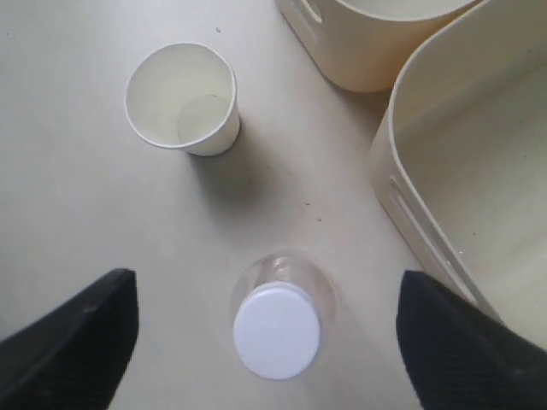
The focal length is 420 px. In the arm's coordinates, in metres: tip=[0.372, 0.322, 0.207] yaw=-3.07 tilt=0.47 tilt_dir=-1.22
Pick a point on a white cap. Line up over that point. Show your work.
White cap: at (275, 330)
Where the gripper would land: (303, 252)
Error right in the picture ~ -0.005 m
Error up in the picture ~ -0.025 m
Picture right, in the arm's axes = (cos(yaw), sin(yaw)) = (cos(-3.07), sin(-3.07)) = (-0.997, -0.072)
Picture up, in the arm's axes = (-sin(yaw), cos(yaw)) = (0.072, -0.997)
Move = error right * picture right + error up * picture up = -0.005 * (-0.997, -0.072) + (-0.025) * (0.072, -0.997) = (0.003, 0.025) m
Target = tip + move = (0.372, 0.322) + (0.003, 0.025) = (0.375, 0.347) m
Distance to move = sqrt(0.003**2 + 0.025**2) = 0.025 m
Already lined up (within 0.02 m)? 0.025 >= 0.02, so no
